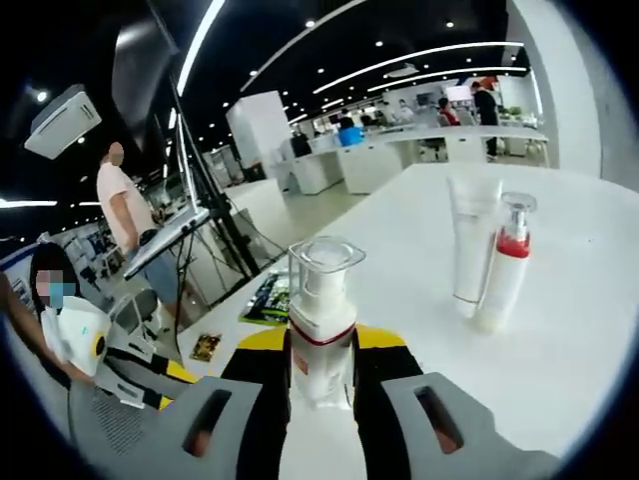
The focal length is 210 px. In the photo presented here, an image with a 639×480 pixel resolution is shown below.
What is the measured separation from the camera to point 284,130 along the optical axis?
4224 millimetres

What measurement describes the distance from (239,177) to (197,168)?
4.91 m

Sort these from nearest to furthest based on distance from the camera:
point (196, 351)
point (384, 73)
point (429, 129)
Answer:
point (196, 351) < point (429, 129) < point (384, 73)

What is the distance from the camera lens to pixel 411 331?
240 mm

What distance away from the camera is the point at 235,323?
35.4 centimetres

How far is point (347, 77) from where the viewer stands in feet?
14.26

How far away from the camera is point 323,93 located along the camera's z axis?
16.374 feet

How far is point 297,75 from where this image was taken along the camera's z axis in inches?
147.26

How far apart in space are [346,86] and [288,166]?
3183mm

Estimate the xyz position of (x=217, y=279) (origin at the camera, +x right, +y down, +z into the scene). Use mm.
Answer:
(-944, 396, 1731)

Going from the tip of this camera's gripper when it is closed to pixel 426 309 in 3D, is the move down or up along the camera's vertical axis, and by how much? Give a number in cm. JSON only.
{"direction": "down", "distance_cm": 4.9}

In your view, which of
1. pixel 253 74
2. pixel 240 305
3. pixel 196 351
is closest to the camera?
pixel 196 351

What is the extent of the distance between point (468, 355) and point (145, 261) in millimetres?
593

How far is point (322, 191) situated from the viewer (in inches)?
154.09

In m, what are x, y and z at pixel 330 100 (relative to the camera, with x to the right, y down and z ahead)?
(0.280, -3.830, 5.105)

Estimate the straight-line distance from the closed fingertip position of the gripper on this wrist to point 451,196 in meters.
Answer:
0.16

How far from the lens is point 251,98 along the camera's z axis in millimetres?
3695

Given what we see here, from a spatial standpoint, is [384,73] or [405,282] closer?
[405,282]

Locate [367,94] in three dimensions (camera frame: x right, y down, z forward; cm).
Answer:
(135.0, -407.4, 500.4)

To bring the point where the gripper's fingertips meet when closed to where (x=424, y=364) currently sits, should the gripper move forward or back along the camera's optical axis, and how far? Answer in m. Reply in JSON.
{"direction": "forward", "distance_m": 0.065}

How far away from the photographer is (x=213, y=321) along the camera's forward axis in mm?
375

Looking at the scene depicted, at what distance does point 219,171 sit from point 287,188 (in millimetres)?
1952

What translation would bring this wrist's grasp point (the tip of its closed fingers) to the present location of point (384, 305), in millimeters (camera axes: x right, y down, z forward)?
(85, 50, 171)

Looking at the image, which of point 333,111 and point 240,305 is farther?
point 333,111

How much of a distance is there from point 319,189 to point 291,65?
106.47 inches

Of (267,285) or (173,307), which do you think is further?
(173,307)

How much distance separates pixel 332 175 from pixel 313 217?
4.649ft
